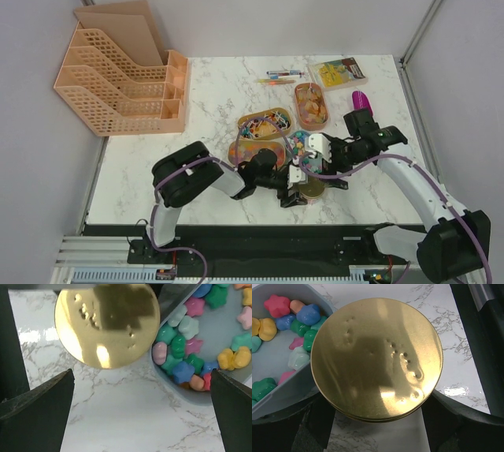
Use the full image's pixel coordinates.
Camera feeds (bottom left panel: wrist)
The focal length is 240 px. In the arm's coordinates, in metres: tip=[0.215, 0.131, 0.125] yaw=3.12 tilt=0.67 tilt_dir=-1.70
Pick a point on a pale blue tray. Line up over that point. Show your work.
Pale blue tray: at (219, 324)
Going straight down, the gripper lands at: (137, 360)
Error right in the picture ~ 0.094 m
Error up in the picture ~ 0.022 m
Picture right, in the arm's axes = (cos(yaw), sin(yaw)) = (cos(3.12), sin(3.12)) = (-1.000, 0.022)
Picture up, in the arm's axes = (-sin(yaw), cos(yaw)) = (-0.022, -1.000)
Move = error right * picture right + error up * picture up = 0.094 * (-1.000, 0.022) + 0.022 * (-0.022, -1.000) = (-0.094, -0.020) m
Goal = tip + move = (0.215, 0.131) + (-0.094, -0.020) = (0.121, 0.111) m
Distance to move = sqrt((-0.094)**2 + (-0.020)**2) = 0.096 m
Lined up before moving (within 0.02 m)? 0.096 >= 0.02, so no
